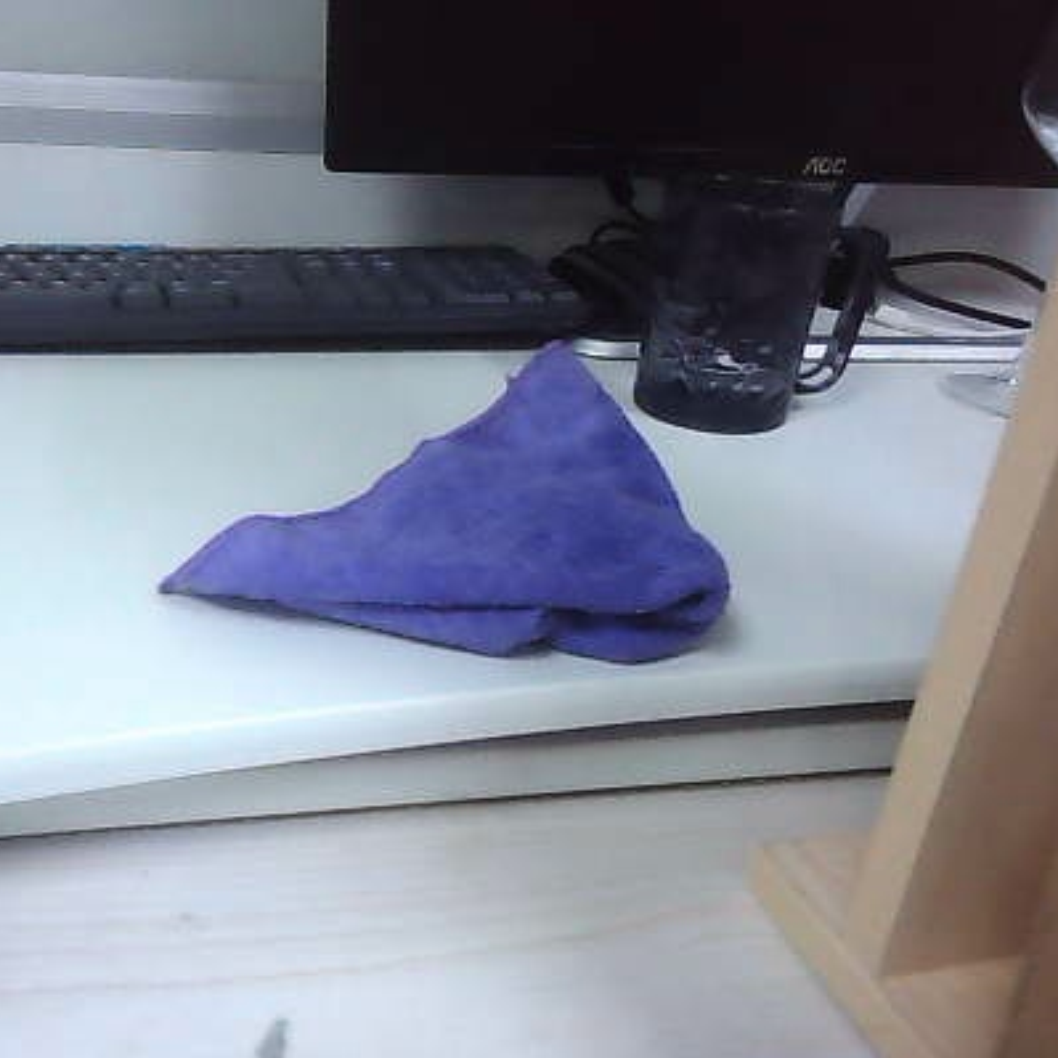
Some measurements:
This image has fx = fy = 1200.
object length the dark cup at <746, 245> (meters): 0.105
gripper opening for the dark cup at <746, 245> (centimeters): 6.8
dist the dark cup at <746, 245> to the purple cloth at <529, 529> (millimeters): 227
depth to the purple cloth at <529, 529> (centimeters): 36.2
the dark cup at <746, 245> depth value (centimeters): 51.0
